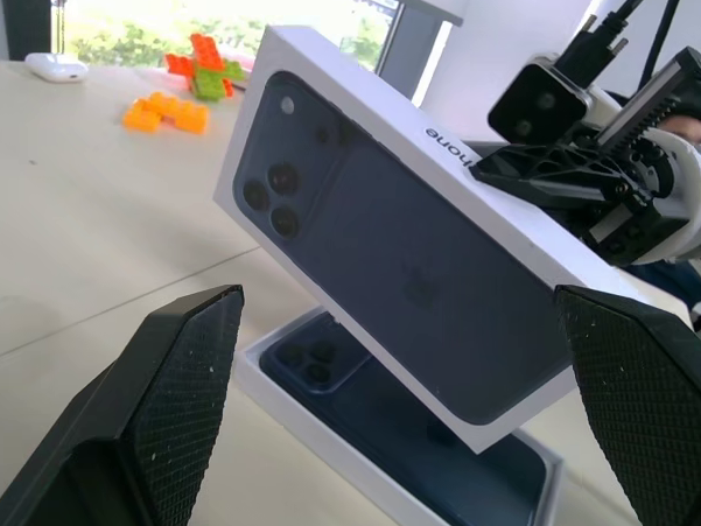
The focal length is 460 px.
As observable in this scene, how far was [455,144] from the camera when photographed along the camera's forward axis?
0.565ft

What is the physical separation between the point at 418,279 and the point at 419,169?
42 mm

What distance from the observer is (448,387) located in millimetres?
190

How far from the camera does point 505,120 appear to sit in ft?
0.745

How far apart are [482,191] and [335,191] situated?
59 mm

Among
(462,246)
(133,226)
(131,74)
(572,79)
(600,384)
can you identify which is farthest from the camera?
(131,74)

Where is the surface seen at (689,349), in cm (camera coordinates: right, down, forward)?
(5.0, 1.3, 6.6)

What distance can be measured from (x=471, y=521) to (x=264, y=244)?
0.163 metres

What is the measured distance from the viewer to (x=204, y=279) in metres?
0.309

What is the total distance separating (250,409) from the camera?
0.242 m

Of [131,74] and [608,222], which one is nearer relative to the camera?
[608,222]

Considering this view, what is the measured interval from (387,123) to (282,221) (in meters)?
0.068

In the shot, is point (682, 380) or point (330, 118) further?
point (330, 118)

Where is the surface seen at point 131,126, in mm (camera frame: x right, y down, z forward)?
(-217, -135, 456)

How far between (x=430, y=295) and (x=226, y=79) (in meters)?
0.535

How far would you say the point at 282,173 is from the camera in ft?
0.641

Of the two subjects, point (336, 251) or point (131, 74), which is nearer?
point (336, 251)

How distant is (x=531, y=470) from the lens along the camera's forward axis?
256 millimetres

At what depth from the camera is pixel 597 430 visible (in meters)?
0.082

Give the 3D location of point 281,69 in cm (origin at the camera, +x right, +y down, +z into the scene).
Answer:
(-2.6, -7.4, 17.6)

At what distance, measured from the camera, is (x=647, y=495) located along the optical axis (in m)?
0.069

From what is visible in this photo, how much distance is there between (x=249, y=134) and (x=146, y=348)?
0.146 metres

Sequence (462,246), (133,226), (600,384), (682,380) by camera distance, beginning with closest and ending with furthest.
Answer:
1. (682,380)
2. (600,384)
3. (462,246)
4. (133,226)
